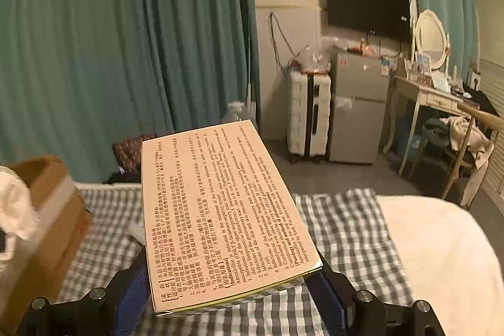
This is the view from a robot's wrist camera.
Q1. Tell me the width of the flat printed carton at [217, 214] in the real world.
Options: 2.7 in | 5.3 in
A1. 2.7 in

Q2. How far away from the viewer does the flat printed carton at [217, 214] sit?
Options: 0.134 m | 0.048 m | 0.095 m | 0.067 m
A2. 0.095 m

